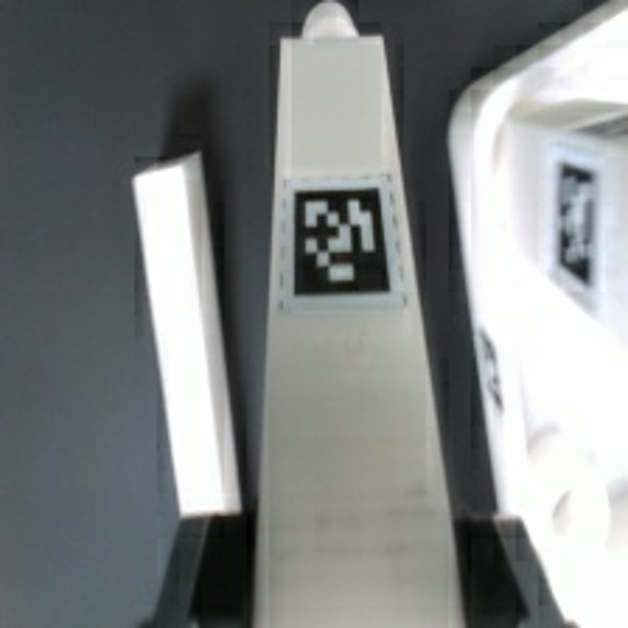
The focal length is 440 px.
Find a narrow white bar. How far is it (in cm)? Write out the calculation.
Pixel: (183, 337)
Edge pixels: (154, 340), (218, 332)
Span in pixels = √((218 - 154)² + (340 - 332)²) = 64 px
Actual span ≈ 3.0 cm
Distance = focal length × actual span / span in pixels = 440 × 3.0 / 64 = 20.6 cm
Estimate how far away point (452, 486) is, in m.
0.24
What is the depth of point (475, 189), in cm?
20.0
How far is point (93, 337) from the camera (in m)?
0.23
